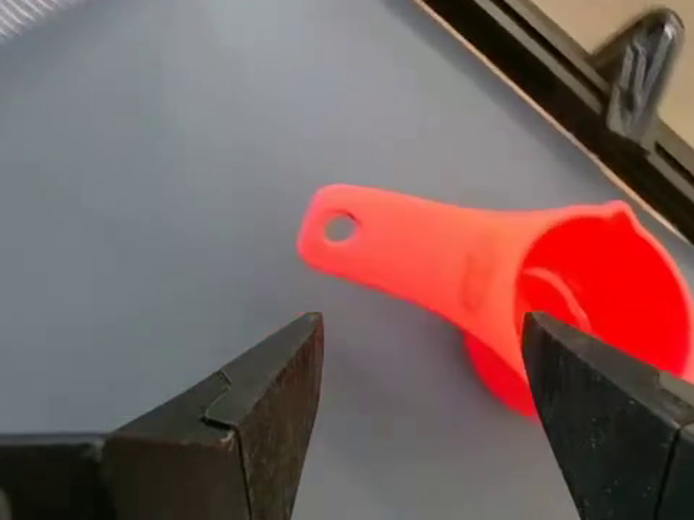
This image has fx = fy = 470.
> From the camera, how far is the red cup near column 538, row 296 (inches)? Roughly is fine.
The camera is 7in from the red cup near column 538, row 296.
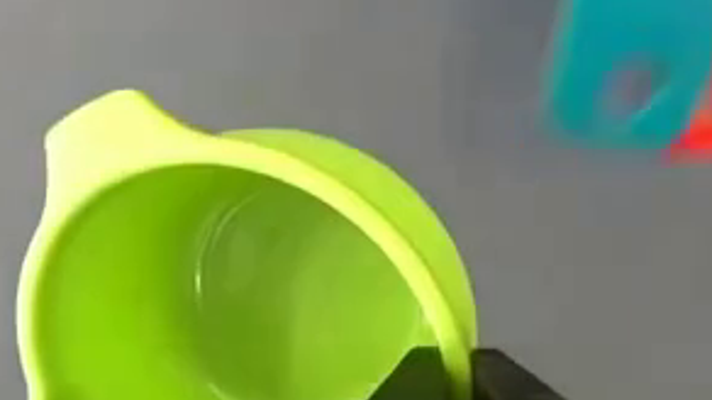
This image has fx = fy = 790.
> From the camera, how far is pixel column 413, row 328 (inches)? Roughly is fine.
The camera is 5in from pixel column 413, row 328.
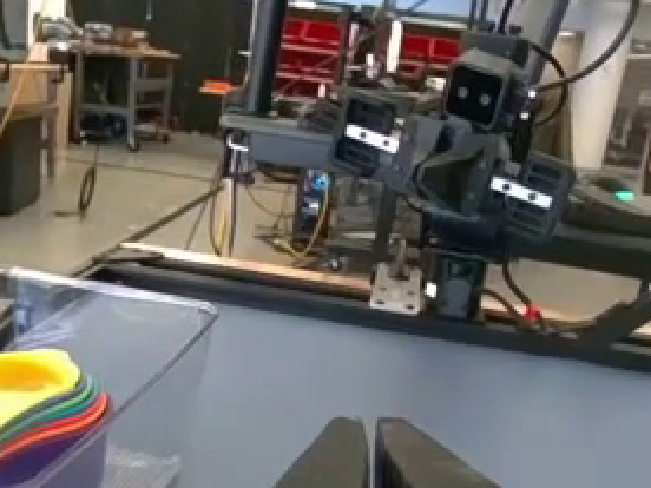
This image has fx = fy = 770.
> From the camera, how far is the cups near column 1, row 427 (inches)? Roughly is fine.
The camera is 13in from the cups near column 1, row 427.
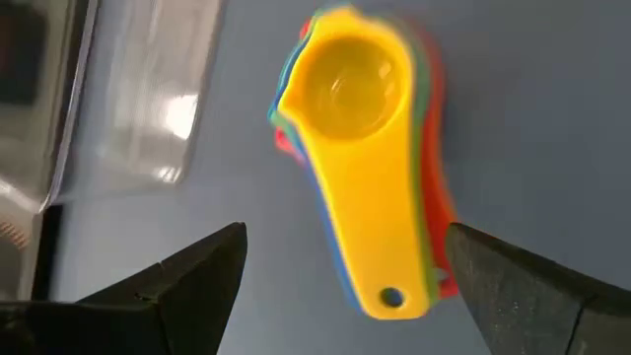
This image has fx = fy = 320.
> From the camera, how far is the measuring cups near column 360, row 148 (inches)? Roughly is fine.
The camera is 5in from the measuring cups near column 360, row 148.
